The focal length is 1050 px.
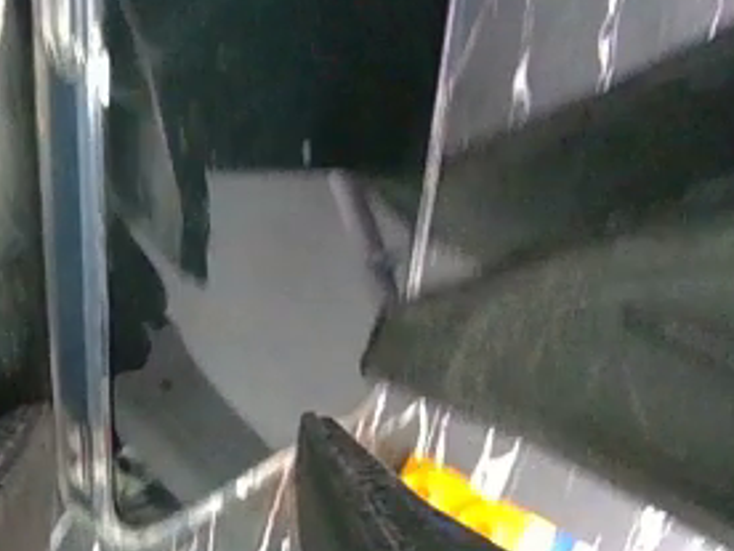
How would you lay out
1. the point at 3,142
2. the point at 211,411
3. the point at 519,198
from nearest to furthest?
1. the point at 3,142
2. the point at 211,411
3. the point at 519,198

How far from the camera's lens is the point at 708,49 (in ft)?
0.590

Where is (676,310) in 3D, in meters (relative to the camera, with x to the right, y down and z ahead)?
(0.039, 0.005, 0.144)

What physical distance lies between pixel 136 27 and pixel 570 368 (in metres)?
0.074

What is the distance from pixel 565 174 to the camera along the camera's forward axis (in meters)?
0.183

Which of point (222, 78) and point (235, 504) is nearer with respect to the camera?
point (222, 78)

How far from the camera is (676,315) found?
14.4 centimetres

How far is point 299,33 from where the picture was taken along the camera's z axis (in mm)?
153

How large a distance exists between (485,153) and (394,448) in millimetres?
79

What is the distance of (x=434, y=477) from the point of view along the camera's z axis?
23.8 centimetres

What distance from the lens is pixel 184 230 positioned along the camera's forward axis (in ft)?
0.483

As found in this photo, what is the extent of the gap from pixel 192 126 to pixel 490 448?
0.535 feet

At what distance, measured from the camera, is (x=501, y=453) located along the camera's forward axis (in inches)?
11.27

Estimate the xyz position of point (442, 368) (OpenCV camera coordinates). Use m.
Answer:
(0.010, 0.013, 0.150)

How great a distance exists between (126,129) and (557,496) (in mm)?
239

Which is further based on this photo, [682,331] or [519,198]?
[519,198]

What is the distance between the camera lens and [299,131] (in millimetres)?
161

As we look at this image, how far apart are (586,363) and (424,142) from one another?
0.059 metres

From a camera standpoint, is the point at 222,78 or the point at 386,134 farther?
the point at 386,134

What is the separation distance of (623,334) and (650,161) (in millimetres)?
45

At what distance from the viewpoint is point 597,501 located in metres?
0.370

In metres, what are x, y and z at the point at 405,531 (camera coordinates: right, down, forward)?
(0.003, 0.024, 0.098)

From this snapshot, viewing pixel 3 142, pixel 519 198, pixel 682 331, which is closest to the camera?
pixel 3 142
